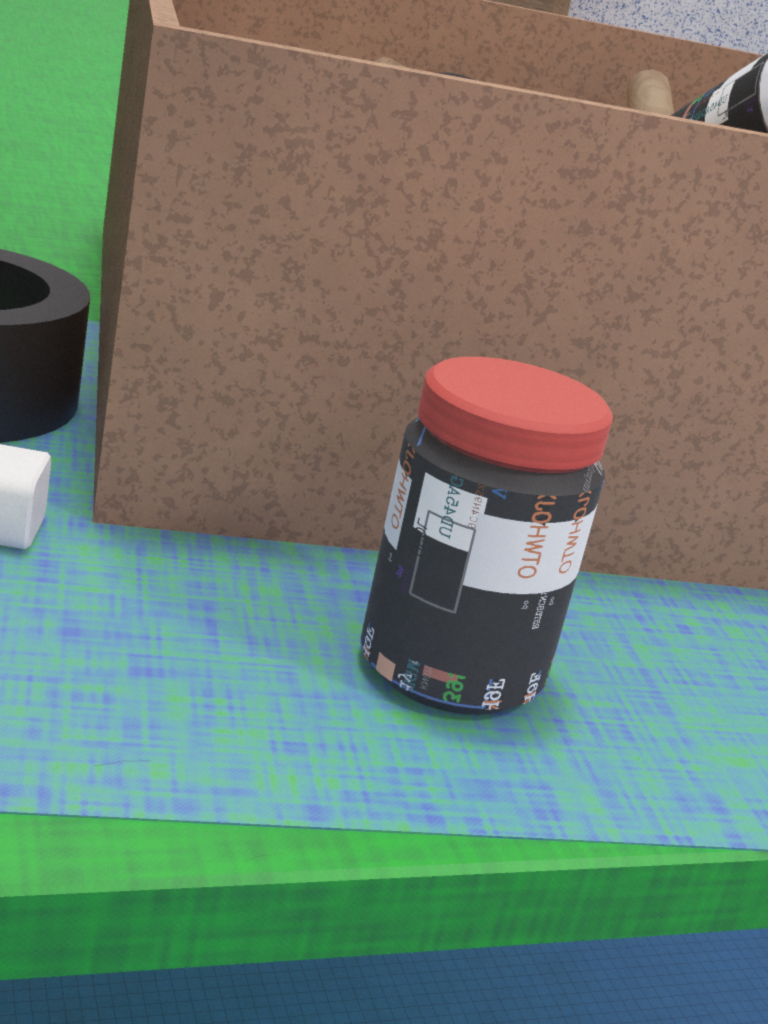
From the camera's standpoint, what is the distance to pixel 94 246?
82.1 centimetres

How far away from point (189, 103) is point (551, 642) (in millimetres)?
202

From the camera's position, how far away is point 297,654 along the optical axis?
44.4 cm

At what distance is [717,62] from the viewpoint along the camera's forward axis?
0.86 m

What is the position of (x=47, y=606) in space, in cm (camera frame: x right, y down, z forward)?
(-10.5, 2.9, 44.1)

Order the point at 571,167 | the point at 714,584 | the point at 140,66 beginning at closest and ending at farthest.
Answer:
1. the point at 571,167
2. the point at 140,66
3. the point at 714,584

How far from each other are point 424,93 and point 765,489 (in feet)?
0.66

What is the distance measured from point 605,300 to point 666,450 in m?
0.07

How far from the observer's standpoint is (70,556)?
47.4cm

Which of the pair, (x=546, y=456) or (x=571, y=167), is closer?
(x=546, y=456)

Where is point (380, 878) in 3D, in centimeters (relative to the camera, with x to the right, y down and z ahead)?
(-0.1, 9.3, 35.7)

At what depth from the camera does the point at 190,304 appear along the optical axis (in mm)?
471

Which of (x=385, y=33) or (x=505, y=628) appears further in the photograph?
(x=385, y=33)

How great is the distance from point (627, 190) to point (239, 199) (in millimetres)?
131

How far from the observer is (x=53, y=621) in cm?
43.4

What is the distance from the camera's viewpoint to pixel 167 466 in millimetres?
495

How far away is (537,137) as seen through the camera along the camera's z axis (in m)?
0.47
